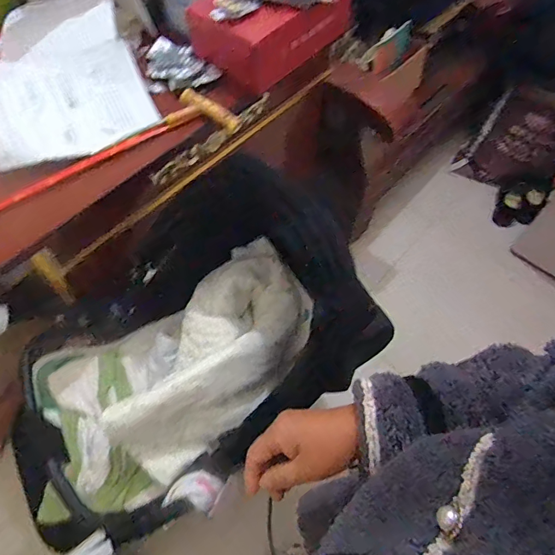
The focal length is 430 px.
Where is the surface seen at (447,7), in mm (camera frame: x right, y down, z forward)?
(540, -858, 1370)

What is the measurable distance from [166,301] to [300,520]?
1.697 feet

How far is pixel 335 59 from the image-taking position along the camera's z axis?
3.692ft

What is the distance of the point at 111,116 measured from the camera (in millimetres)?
808

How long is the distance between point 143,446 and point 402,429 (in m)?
0.530

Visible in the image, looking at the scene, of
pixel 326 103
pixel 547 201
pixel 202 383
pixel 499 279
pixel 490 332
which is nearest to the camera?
pixel 202 383

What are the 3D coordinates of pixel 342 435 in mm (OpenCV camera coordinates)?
(57, 137, 373)

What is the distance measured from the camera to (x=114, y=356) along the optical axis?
89.2cm

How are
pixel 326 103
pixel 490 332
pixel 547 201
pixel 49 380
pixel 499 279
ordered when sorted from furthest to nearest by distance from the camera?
pixel 490 332 > pixel 499 279 > pixel 547 201 > pixel 326 103 > pixel 49 380

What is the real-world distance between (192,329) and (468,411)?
546 millimetres

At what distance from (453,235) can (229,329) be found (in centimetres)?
119.2

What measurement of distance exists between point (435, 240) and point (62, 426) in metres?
1.426

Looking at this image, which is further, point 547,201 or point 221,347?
point 547,201

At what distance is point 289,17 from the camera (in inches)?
31.41

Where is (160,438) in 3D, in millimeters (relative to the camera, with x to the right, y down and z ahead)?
(-202, 278, 745)

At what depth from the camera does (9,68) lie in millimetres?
760

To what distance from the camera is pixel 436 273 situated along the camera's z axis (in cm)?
179.0

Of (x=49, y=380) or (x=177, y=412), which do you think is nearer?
(x=177, y=412)

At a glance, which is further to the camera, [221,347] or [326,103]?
[326,103]

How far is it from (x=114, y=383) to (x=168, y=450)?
205mm

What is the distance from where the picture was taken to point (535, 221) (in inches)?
59.91

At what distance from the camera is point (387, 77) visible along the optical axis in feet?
3.905

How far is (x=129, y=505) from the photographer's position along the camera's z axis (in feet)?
2.489
